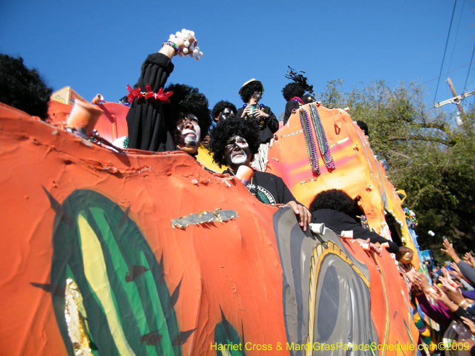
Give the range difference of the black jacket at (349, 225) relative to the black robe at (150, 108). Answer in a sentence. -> The extra depth of the black jacket at (349, 225) over the black robe at (150, 108) is 0.73 meters.
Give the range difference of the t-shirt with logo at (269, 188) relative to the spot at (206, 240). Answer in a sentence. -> The extra depth of the t-shirt with logo at (269, 188) over the spot at (206, 240) is 1.04 meters.
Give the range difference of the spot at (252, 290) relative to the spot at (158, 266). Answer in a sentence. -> The extra depth of the spot at (252, 290) over the spot at (158, 266) is 0.21 meters.
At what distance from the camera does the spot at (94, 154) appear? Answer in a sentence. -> The z-distance from the camera to the spot at (94, 154) is 1.36 meters.
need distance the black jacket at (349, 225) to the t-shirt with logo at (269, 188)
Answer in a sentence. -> The t-shirt with logo at (269, 188) lies at a distance from the black jacket at (349, 225) of about 0.79 meters.
